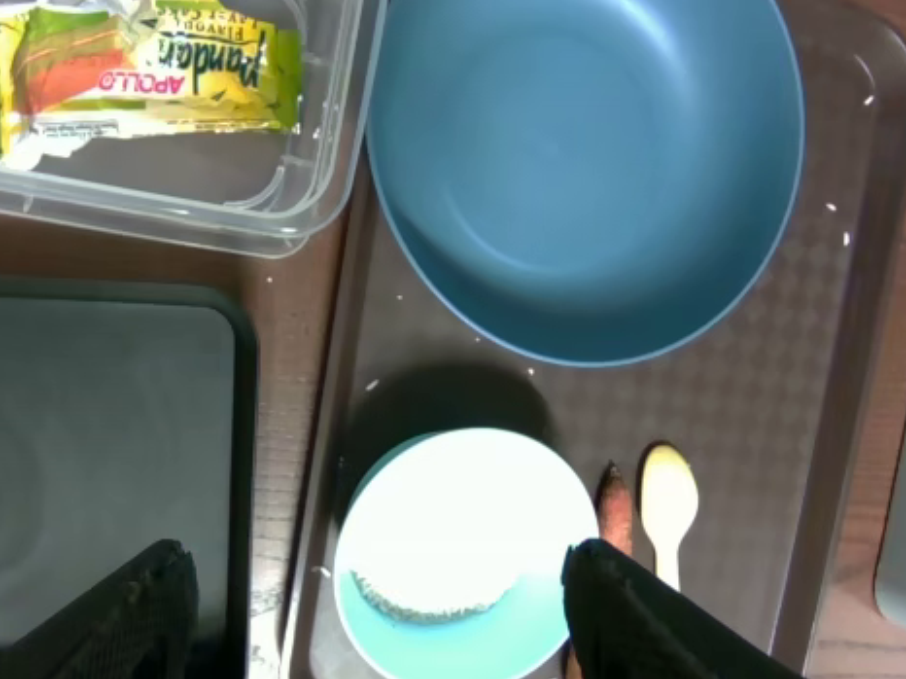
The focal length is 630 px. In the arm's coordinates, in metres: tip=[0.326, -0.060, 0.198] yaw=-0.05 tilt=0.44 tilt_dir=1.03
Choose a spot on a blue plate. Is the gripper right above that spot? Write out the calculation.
Blue plate: at (586, 133)
Spot straight below the gripper: (276, 391)
Gap right in the picture ≈ 0.151 m
Gap up in the picture ≈ 0.127 m
Picture right, in the arm's axes = (cos(yaw), sin(yaw)) = (cos(-0.05), sin(-0.05)) = (0.999, -0.050)
Picture up, in the arm's axes = (-sin(yaw), cos(yaw)) = (0.050, 0.999)
Move = gap right × picture right + gap up × picture up = 0.151 × (0.999, -0.050) + 0.127 × (0.050, 0.999) = (0.157, 0.119) m
New position = tip + move = (0.326, -0.060) + (0.157, 0.119) = (0.483, 0.059) m
Length of the move = √(0.157² + 0.119²) = 0.197 m
Lined up (within 0.02 m)? 0.197 ≥ 0.02, so no
